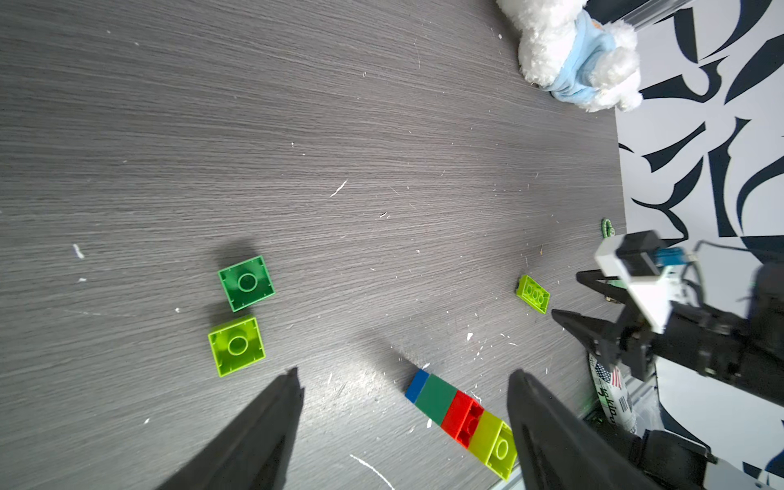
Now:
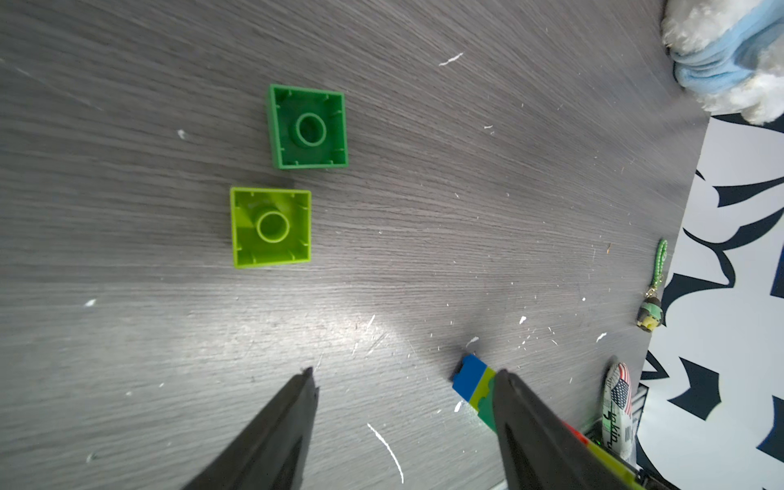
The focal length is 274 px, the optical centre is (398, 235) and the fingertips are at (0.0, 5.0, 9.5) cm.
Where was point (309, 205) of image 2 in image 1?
[257, 324]
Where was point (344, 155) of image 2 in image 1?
[272, 287]
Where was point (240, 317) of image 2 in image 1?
[235, 403]
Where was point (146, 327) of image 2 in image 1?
[179, 426]
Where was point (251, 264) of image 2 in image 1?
[229, 371]
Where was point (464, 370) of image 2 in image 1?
[425, 392]
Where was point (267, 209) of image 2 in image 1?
[232, 336]
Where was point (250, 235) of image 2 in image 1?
[226, 354]
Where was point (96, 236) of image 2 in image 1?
[143, 383]
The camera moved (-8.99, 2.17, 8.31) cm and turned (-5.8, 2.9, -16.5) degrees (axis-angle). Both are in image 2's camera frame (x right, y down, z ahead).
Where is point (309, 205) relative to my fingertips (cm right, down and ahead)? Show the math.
Match in image 1: (257, 324)
Lens distortion: small
Without the rotation = (257, 324) rotated by (5.8, -2.9, 16.5) degrees = (226, 251)
Shift in x = 226 - 309 = -83 px
Pixels from centre = 226 - 398 = -172 px
Depth = (focal length × move right - pixels from centre × move ahead) / shift = (274 × (-8.99) - (-172) × 8.31) / (-83) = (-2463.26 - (-1429.32)) / (-83) = -1033.94 / (-83) = 12.5 cm
Right of the camera = (x - centre x) × depth / focal length = (309 - 398) × 12.5 / 274 = -4.1 cm
Down from the camera = (y - centre y) × depth / focal length = (205 - 235) × 12.5 / 274 = -1.4 cm
From the fingertips = (right, down, depth) - fingertips = (-4.1, -1.4, 12.5) - (0.0, 5.0, 9.5) = (-4.1, -6.4, 3.0) cm
Between the fingers? no
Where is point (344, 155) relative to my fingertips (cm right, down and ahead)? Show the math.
Match in image 1: (272, 287)
Lens distortion: small
Without the rotation = (272, 287) rotated by (5.8, -2.9, 16.5) degrees = (250, 220)
Shift in x = 250 - 344 = -94 px
Pixels from centre = 250 - 398 = -148 px
Depth = (focal length × move right - pixels from centre × move ahead) / shift = (274 × (-8.99) - (-148) × 8.31) / (-94) = (-2463.26 - (-1229.88)) / (-94) = -1233.38 / (-94) = 13.1 cm
Right of the camera ≈ -2.6 cm
Down from the camera ≈ -3.6 cm
From the fingertips = (right, down, depth) - fingertips = (-2.6, -3.6, 13.1) - (0.0, 5.0, 9.5) = (-2.6, -8.6, 3.6) cm
Between the fingers? no
